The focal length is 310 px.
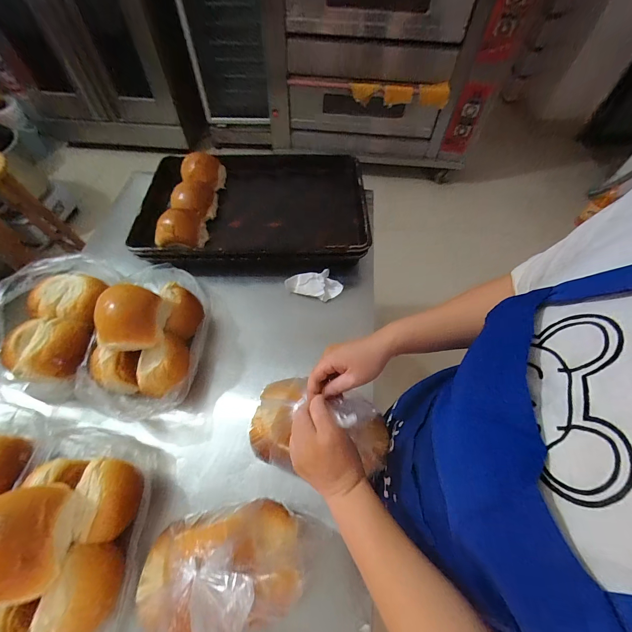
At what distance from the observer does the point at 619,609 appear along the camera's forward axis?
13.8 centimetres

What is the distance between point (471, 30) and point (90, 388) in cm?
205.8

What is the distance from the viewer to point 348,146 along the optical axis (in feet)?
7.01

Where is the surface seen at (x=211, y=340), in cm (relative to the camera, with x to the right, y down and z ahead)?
(-23.9, 5.6, 70.9)

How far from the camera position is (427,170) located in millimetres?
2084

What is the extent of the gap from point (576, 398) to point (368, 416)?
29.5cm

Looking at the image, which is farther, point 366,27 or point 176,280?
point 366,27

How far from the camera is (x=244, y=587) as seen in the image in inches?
13.10

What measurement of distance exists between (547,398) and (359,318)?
23.30 inches

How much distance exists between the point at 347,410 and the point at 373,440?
0.09 meters

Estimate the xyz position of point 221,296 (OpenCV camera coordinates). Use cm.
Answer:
(-23.0, -4.8, 75.3)

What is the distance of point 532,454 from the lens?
0.631 ft

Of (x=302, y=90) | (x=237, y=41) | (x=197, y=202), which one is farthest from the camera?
(x=237, y=41)

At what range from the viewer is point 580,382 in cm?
19.1

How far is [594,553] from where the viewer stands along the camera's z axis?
0.499 feet

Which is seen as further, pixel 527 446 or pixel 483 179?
pixel 483 179

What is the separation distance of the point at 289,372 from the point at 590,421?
1.884 ft

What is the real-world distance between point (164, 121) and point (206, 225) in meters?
2.06

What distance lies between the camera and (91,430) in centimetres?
56.6

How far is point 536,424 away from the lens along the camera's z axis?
0.20 meters

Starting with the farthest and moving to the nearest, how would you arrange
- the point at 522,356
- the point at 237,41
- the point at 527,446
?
the point at 237,41
the point at 522,356
the point at 527,446

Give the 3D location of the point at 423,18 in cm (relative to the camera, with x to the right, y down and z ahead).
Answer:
(50.6, -139.6, 145.4)
